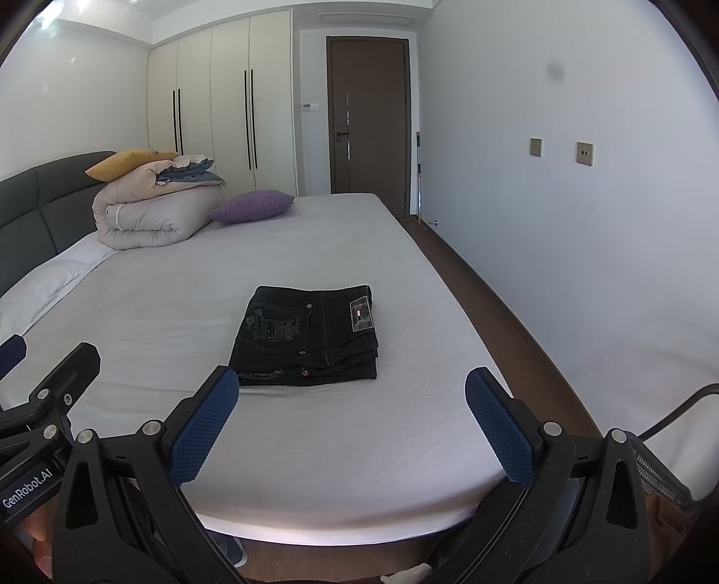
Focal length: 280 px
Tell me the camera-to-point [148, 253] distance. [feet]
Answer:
The depth is 3.1 ft.
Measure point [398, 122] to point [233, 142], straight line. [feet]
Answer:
I'd say 5.2 ft.
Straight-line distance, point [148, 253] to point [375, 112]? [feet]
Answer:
roughly 7.9 ft
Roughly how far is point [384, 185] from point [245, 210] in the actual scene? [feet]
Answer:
Approximately 6.4 ft.
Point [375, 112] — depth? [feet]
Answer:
Its depth is about 7.6 ft.
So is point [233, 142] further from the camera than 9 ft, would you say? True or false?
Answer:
false
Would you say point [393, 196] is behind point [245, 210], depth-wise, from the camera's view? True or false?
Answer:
true
